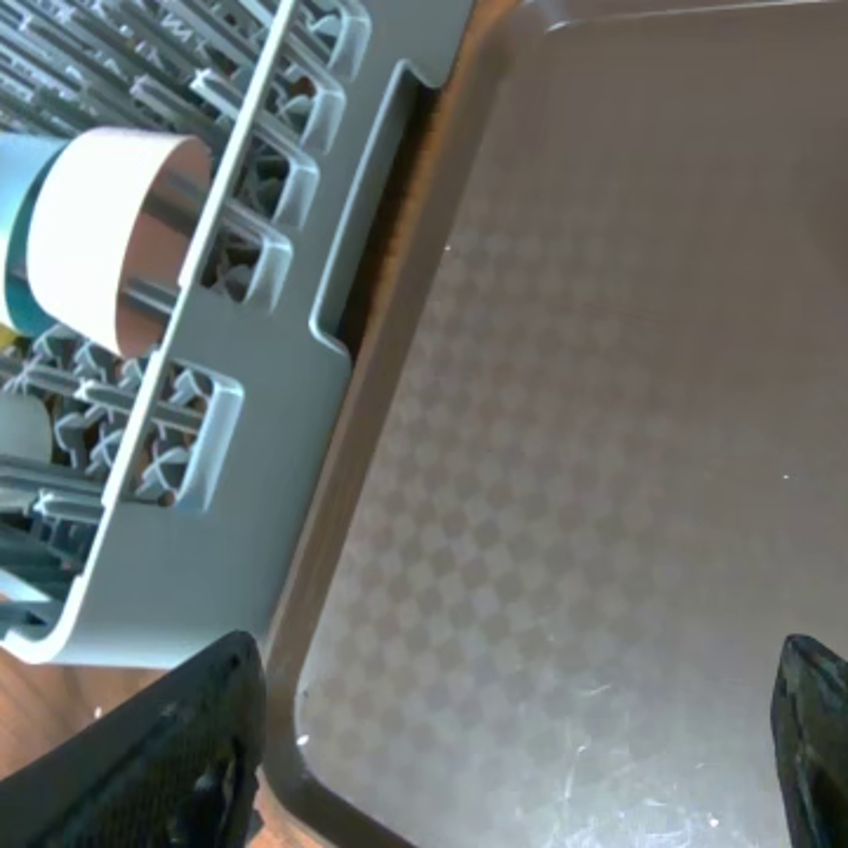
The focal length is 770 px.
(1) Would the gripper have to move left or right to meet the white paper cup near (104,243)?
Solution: Left.
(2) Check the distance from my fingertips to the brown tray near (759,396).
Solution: Approx. 21.8 cm.
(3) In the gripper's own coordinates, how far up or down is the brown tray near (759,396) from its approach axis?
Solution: 4.0 cm down.
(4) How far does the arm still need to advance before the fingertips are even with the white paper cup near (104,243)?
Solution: Approx. 26.7 cm.
